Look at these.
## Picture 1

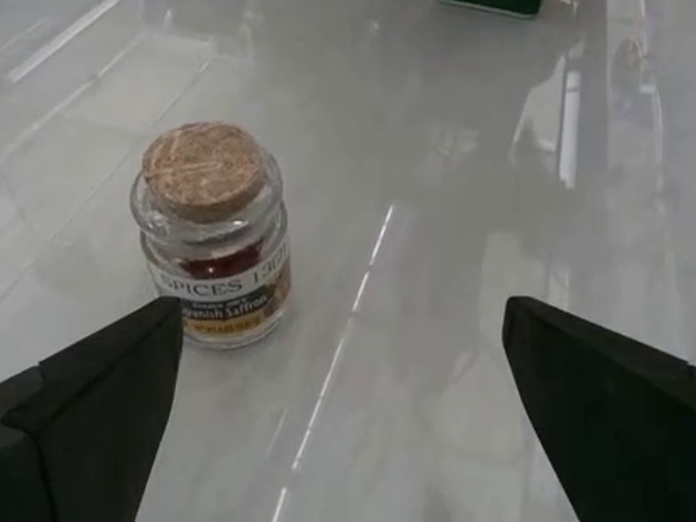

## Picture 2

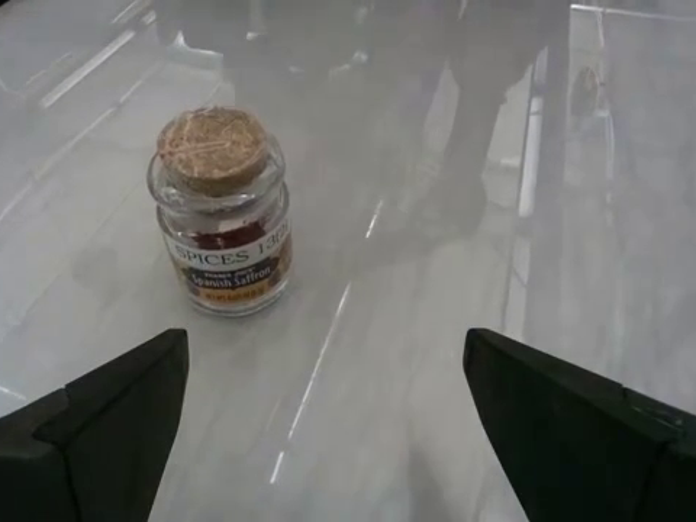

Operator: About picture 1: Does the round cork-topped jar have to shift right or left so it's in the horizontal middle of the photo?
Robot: Right.
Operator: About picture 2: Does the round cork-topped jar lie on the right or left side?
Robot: Left.
